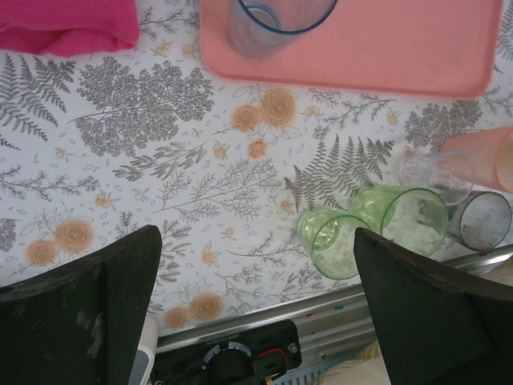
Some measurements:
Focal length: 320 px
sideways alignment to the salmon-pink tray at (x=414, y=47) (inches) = 7.8 right
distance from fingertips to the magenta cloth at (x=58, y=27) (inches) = 11.7
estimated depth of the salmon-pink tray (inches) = 15.6
